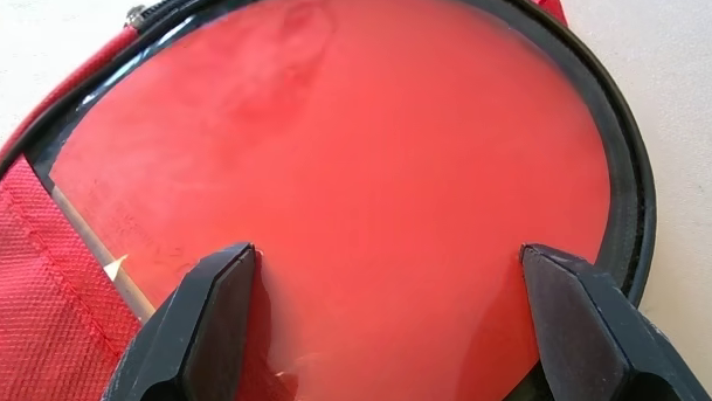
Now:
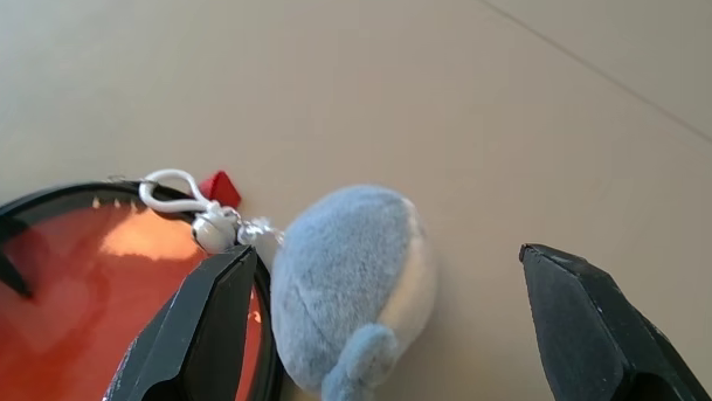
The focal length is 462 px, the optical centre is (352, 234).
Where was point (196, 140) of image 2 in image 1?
out of view
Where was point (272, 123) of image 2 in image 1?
out of view
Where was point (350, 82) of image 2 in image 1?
out of view
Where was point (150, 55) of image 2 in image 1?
out of view
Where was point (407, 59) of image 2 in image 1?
out of view
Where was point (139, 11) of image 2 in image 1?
out of view
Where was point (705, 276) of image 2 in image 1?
out of view
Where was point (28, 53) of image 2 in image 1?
out of view
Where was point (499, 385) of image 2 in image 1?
out of view
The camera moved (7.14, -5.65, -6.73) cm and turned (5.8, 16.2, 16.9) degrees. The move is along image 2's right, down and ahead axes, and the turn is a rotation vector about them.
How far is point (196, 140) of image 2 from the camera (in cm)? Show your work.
In image 1: out of view, so can't triangulate
Depth by eye ≈ 26.6 cm
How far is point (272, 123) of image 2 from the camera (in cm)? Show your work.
In image 1: out of view, so can't triangulate
Depth by eye ≈ 27.8 cm
